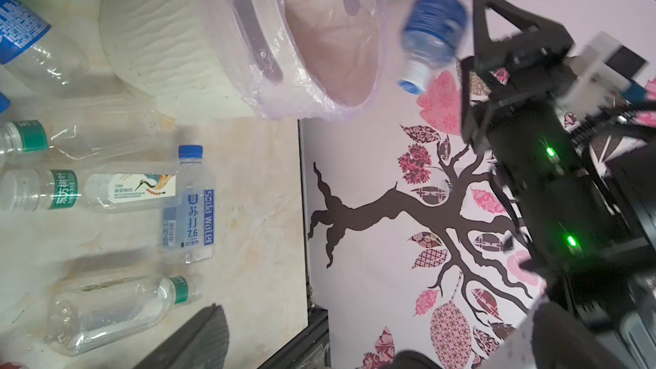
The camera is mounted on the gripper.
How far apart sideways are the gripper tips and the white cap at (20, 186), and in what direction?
Left: 34.3 cm.

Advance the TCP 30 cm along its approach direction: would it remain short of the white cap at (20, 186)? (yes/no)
No.

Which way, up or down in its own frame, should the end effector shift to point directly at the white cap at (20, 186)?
Down.

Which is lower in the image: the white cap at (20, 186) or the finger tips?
The finger tips.

